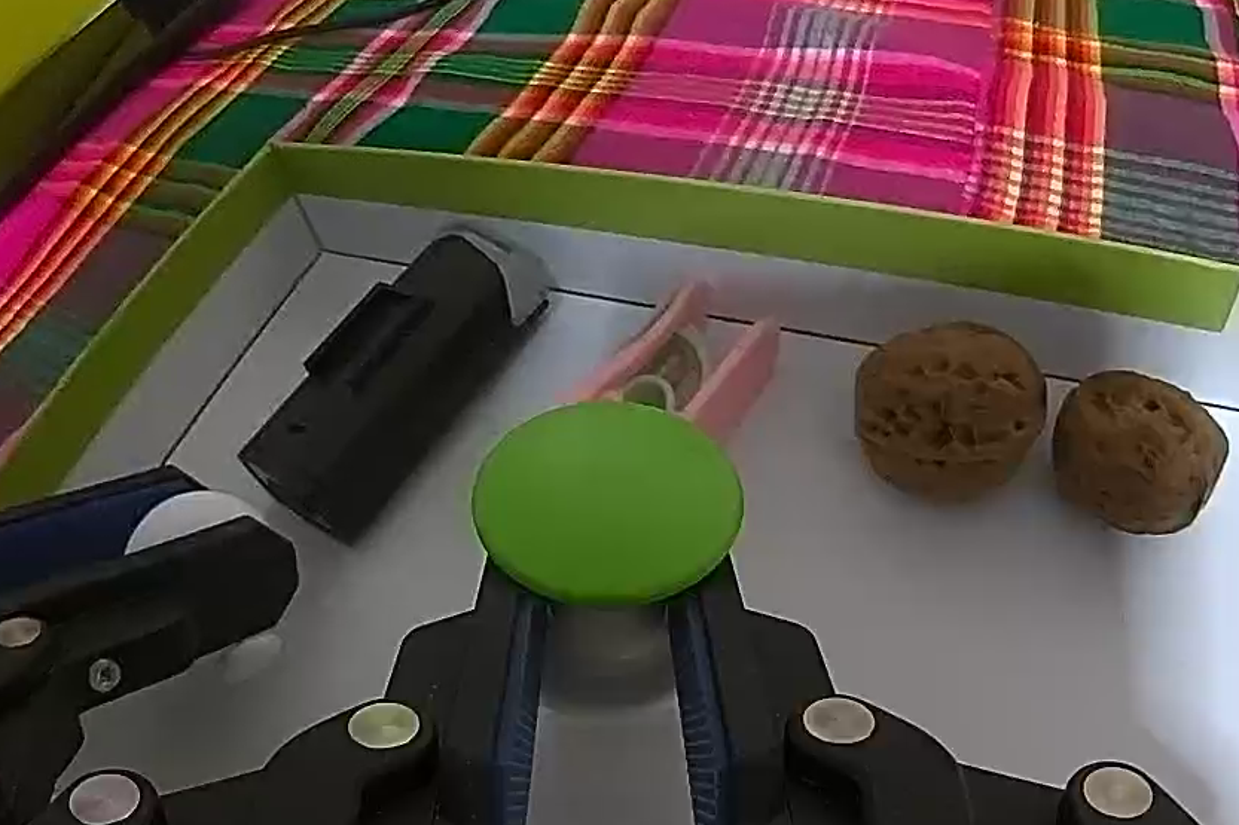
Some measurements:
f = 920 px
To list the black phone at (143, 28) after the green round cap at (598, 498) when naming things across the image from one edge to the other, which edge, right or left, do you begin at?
Right.
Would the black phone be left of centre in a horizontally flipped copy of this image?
No.
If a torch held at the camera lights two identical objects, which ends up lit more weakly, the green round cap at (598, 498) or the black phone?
The black phone.
